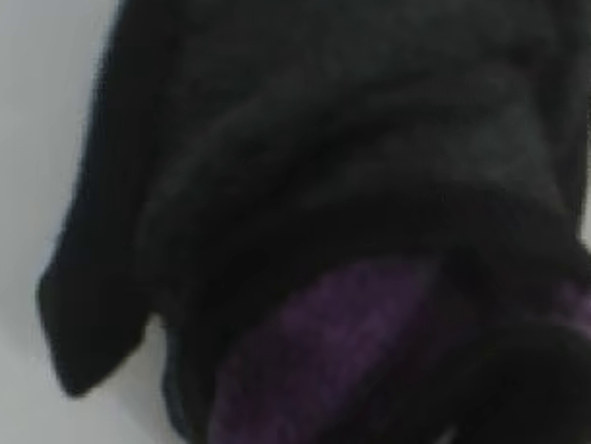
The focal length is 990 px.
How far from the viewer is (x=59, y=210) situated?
0.548 ft

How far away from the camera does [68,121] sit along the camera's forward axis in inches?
6.53

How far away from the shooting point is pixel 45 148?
0.167 m

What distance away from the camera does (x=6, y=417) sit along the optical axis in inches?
6.76

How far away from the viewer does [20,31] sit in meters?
0.167

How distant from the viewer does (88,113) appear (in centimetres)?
16.5
